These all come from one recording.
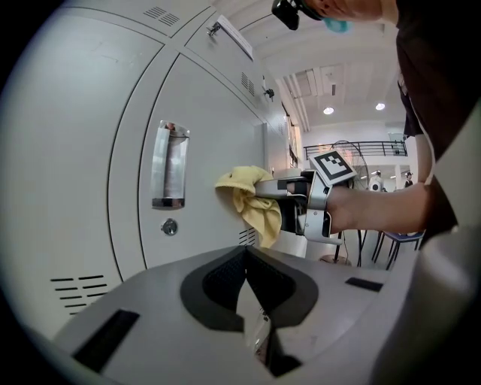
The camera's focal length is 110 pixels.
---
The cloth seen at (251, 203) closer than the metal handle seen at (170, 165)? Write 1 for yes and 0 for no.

0

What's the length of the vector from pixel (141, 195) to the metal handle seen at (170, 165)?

4.9 centimeters

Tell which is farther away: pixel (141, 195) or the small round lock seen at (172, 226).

the small round lock seen at (172, 226)

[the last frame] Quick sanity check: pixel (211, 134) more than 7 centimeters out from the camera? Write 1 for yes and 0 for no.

1

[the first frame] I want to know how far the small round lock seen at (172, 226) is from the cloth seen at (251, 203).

14.4 centimeters

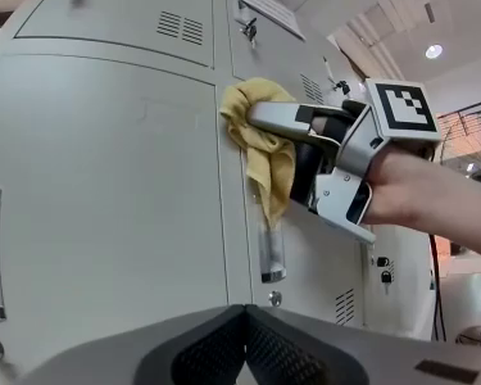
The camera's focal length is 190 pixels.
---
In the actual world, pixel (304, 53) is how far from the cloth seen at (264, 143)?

40.3 centimeters

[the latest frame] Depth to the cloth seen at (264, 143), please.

21.4 centimeters

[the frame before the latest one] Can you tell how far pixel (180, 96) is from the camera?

12.3 centimeters

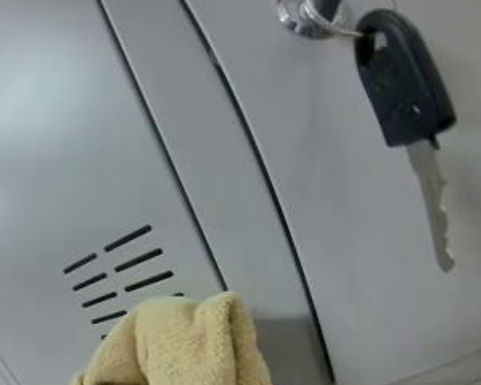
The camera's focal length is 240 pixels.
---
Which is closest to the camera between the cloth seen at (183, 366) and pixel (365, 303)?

the cloth seen at (183, 366)

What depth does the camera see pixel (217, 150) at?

9.1 centimeters

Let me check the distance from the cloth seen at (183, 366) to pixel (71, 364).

12.4 centimeters

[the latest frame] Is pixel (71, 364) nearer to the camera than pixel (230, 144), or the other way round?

pixel (230, 144)

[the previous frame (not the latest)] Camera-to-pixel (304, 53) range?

43.9 centimeters

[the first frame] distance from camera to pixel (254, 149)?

29.1 centimeters

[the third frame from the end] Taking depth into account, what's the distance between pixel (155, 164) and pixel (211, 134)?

10.6 centimeters

